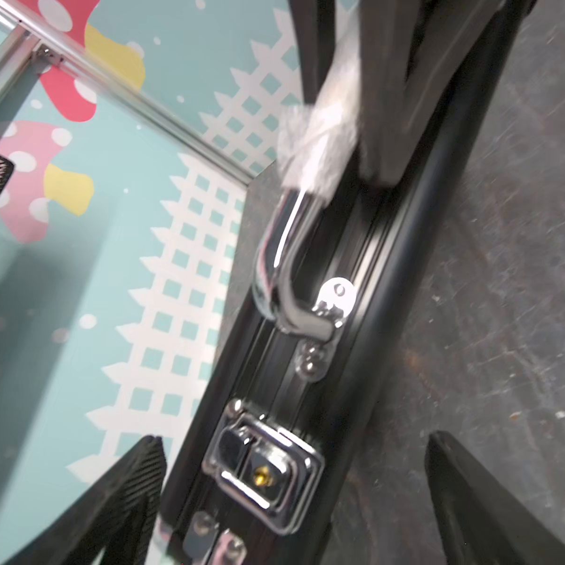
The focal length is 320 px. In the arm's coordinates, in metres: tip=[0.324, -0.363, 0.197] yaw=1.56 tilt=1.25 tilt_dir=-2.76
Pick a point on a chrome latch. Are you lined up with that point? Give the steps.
Chrome latch: at (262, 472)
Spot straight below the gripper: (355, 459)
Offset right in the picture ~ -0.023 m
Offset up in the picture ~ -0.003 m
Picture right, in the arm's axes = (cos(yaw), sin(yaw)) = (cos(1.56), sin(1.56)) = (0.011, 1.000)
Picture up, in the arm's axes = (-sin(yaw), cos(yaw)) = (-1.000, 0.011)
Move = offset right * picture right + offset up * picture up = -0.023 * (0.011, 1.000) + (-0.003) * (-1.000, 0.011) = (0.003, -0.023) m
New position = tip + move = (0.324, -0.363) + (0.003, -0.023) = (0.327, -0.386) m
Distance to move = sqrt(0.003**2 + (-0.023)**2) = 0.023 m
Lined up (within 0.02 m)? 0.023 >= 0.02, so no
